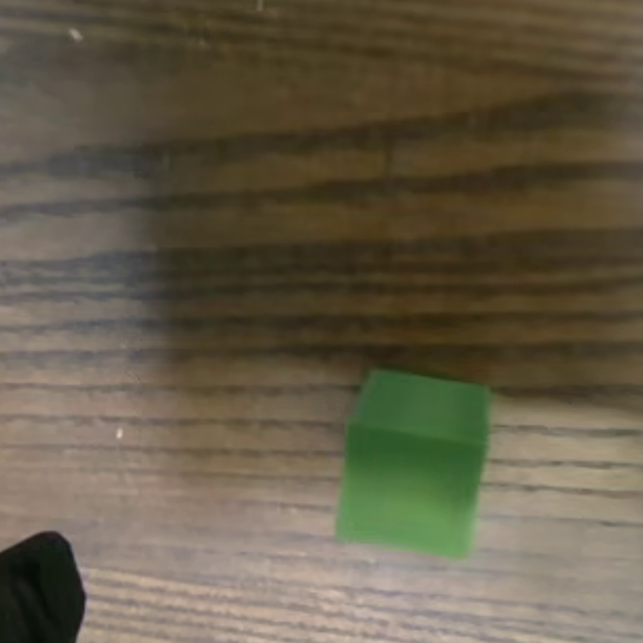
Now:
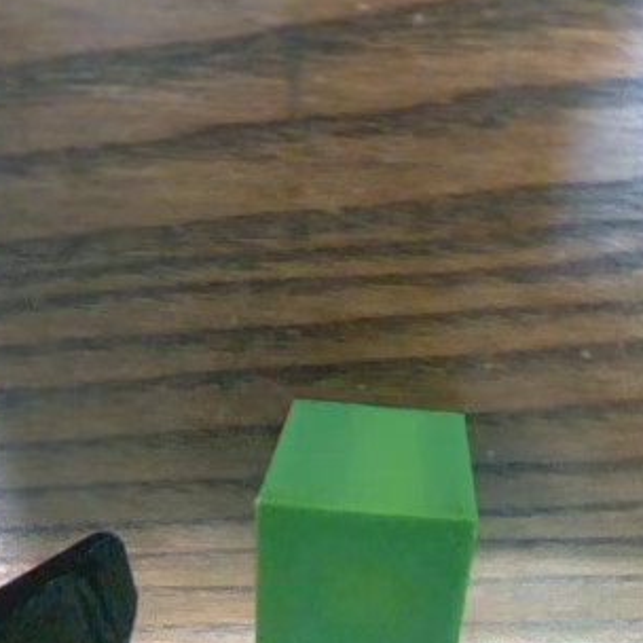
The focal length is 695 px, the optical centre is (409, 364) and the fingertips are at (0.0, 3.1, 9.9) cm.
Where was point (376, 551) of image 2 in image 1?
[421, 459]
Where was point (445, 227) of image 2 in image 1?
[483, 255]
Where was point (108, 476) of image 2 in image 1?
[240, 415]
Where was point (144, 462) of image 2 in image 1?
[266, 406]
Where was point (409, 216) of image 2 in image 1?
[459, 247]
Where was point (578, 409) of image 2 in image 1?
[570, 389]
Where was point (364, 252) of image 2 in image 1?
[428, 269]
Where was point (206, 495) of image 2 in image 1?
[304, 433]
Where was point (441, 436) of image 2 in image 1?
[468, 395]
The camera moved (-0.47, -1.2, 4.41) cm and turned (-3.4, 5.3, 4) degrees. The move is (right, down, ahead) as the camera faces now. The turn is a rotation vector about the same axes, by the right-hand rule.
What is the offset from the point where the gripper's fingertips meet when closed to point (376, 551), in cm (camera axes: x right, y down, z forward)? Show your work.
In image 1: (421, 459)
Lens distortion: small
Corrected for the turn = (421, 459) rotated by (3.4, -5.3, -4) degrees = (362, 419)
Shift in y = 419 - 551 = -132 px
Pixels from centre = 419 - 364 = 55 px
Depth = (focal length * move down - pixels from centre * move ahead) / shift = (695 * (-1.2) - 55 * 4.41) / (-132) = (-834 - 242.55) / (-132) = -1076.55 / (-132) = 8.2 cm
Right of the camera = (x - centre x) * depth / focal length = (376 - 409) * 8.2 / 695 = -0.4 cm
Down from the camera = (y - centre y) * depth / focal length = (551 - 364) * 8.2 / 695 = 2.2 cm
From the fingertips = (right, down, depth) - fingertips = (-0.4, 2.2, 8.2) - (0.0, 3.1, 9.9) = (-0.4, -0.9, -1.7) cm
Between the fingers? maybe
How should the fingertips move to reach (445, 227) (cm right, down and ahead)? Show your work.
In image 1: (483, 255)
Lens distortion: small
Corrected for the turn = (483, 255) rotated by (3.4, -5.3, -4) degrees = (410, 210)
Shift in x = 410 - 445 = -35 px
Pixels from centre = 410 - 409 = 1 px
Depth = (focal length * move right - pixels from centre * move ahead) / shift = (695 * (-0.47) - 1 * 4.41) / (-35) = (-326.65 - 4.41) / (-35) = -331.06 / (-35) = 9.5 cm
Right of the camera = (x - centre x) * depth / focal length = (445 - 409) * 9.5 / 695 = 0.5 cm
Down from the camera = (y - centre y) * depth / focal length = (227 - 364) * 9.5 / 695 = -1.9 cm
From the fingertips = (right, down, depth) - fingertips = (0.5, -1.9, 9.5) - (0.0, 3.1, 9.9) = (0.5, -5.0, -0.4) cm
Between the fingers? no
